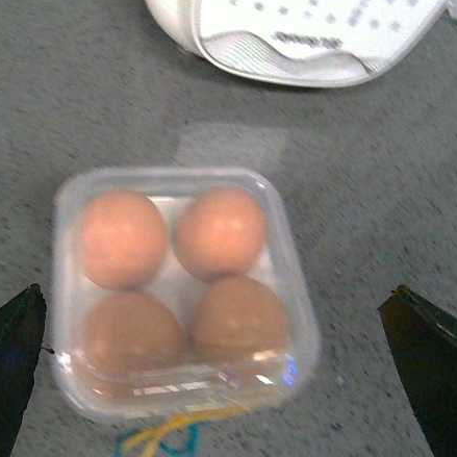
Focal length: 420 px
The egg at <222, 228> has a depth from the camera of 17.3cm.
The sideways correction needed to align the end effector with the egg at <222, 228> is 1.0cm to the right.
